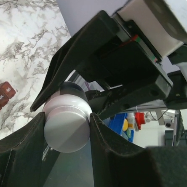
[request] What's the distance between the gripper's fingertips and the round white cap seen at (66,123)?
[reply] 15 mm
